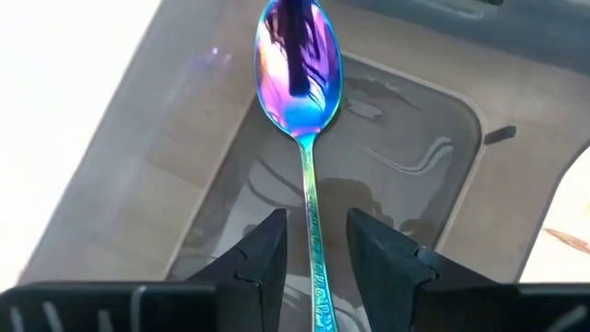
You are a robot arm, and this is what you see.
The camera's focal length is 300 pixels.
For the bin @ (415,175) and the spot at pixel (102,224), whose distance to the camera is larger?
The spot at pixel (102,224)
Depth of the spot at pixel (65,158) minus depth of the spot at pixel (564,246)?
0.045 m
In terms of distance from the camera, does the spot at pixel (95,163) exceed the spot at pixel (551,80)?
Yes
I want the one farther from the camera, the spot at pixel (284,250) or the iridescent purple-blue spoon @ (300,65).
The iridescent purple-blue spoon @ (300,65)
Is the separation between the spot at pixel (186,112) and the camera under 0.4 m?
Yes
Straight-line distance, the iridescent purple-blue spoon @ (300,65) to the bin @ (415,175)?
0.080 m
